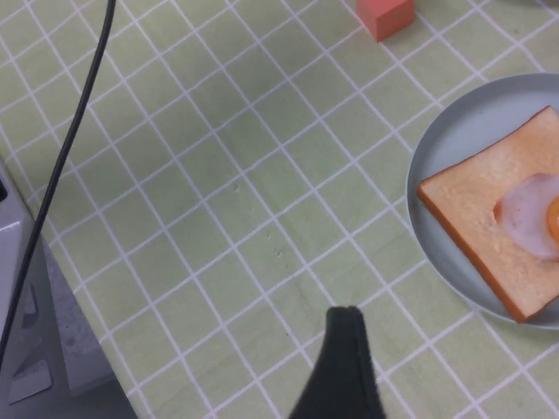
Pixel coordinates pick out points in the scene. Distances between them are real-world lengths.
est. distance pixel (335, 157) to pixel (471, 229): 123 mm
direct distance pixel (189, 181)–pixel (151, 91): 100 mm
pixel (471, 229) camera distance: 362 mm
depth reading for pixel (459, 188): 377 mm
